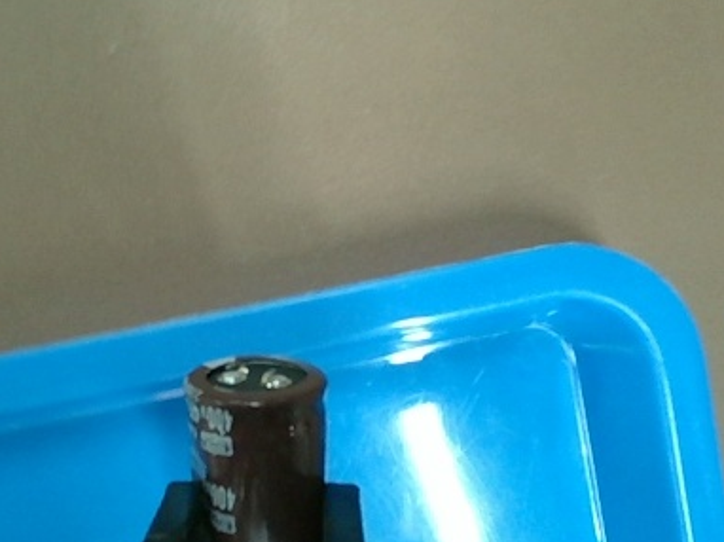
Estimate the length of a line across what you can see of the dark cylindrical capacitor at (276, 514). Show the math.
Physical size ≈ 2.3 cm
Edge pixels: (209, 514), (321, 514)
Size in pixels = 321 - 209 = 112 px
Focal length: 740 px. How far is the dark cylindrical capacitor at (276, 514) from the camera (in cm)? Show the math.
Depth = focal length * physical size / size in pixels = 740 * 2.3 / 112 = 15.2 cm
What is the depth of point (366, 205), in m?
0.215
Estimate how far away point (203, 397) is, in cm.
14.2
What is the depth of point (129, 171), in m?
0.211
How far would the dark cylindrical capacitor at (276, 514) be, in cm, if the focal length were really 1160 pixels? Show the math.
Depth = focal length * physical size / size in pixels = 1160 * 2.3 / 112 = 23.8 cm
